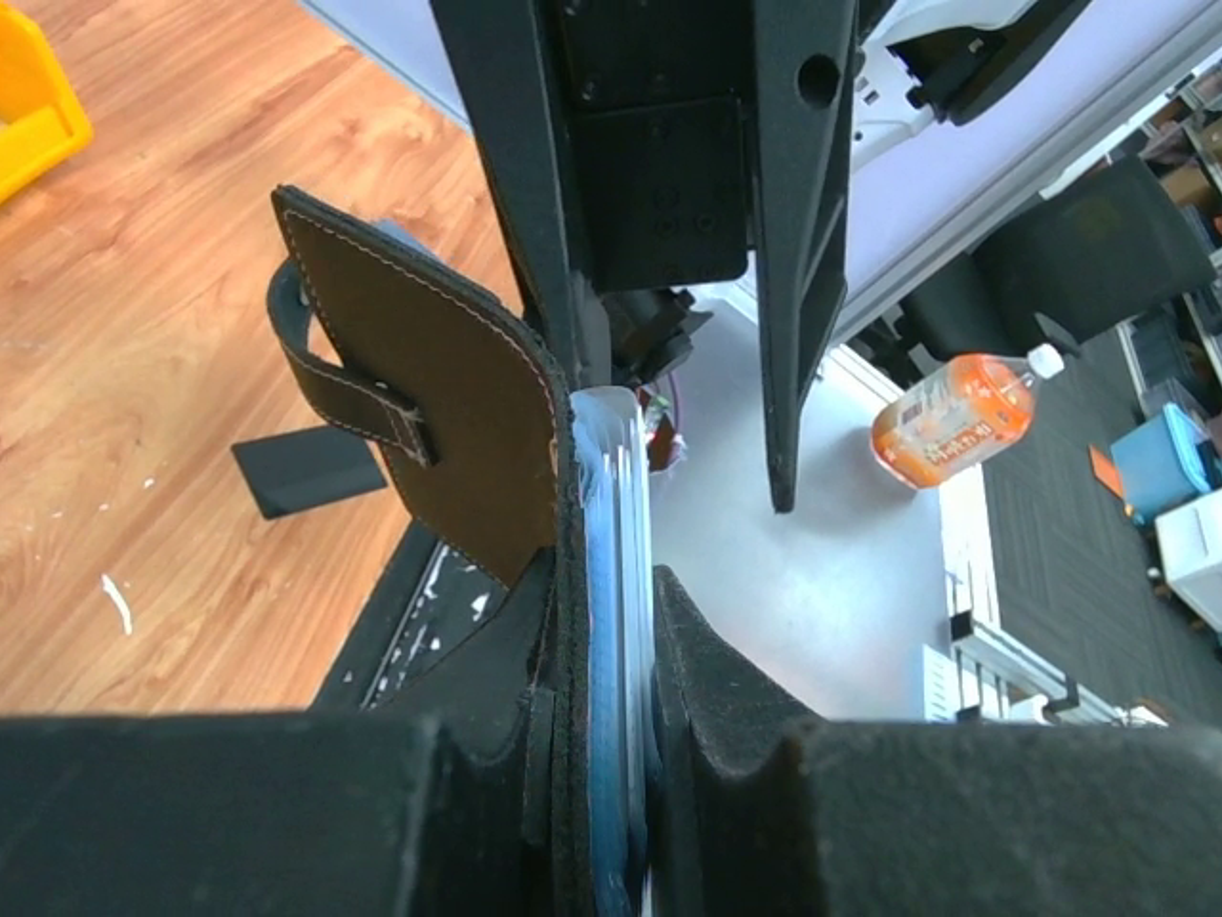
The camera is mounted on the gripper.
the orange bottle located at (959, 415) physical width:
10 cm
object length the orange bottle located at (959, 415):
20 cm
